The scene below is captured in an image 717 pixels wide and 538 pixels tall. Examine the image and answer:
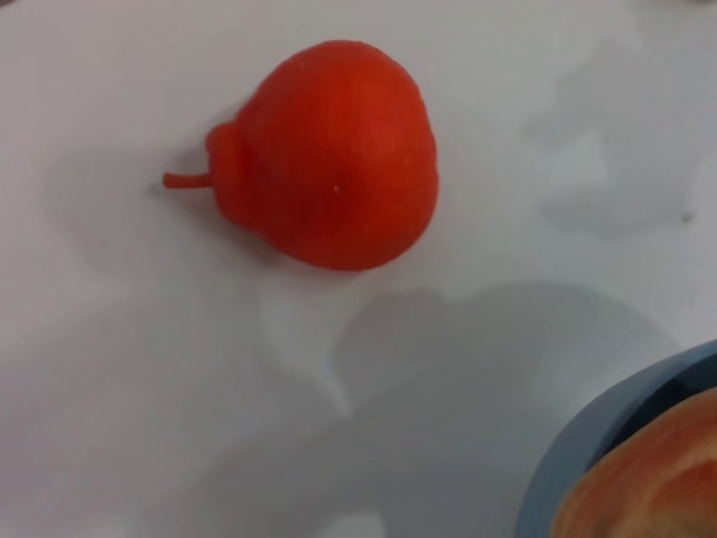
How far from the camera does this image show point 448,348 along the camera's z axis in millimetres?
273

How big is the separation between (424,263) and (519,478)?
0.299ft

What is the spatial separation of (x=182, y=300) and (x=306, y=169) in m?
0.075

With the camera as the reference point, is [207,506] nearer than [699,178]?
Yes

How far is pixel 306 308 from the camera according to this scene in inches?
10.58

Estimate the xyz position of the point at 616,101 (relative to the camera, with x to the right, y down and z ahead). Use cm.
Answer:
(12.2, -7.8, 31.6)

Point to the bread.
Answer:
(651, 482)

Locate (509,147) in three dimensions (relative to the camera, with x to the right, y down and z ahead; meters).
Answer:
(0.070, -0.055, 0.302)

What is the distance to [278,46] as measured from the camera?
0.299 metres

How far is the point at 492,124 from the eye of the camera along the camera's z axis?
304 millimetres

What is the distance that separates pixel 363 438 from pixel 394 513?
0.029 m

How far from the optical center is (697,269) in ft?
0.980

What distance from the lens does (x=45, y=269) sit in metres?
0.259

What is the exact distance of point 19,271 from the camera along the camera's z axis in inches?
10.13

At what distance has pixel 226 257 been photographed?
270 millimetres

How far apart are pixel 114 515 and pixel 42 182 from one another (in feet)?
0.422

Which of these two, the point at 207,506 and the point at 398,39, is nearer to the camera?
the point at 207,506
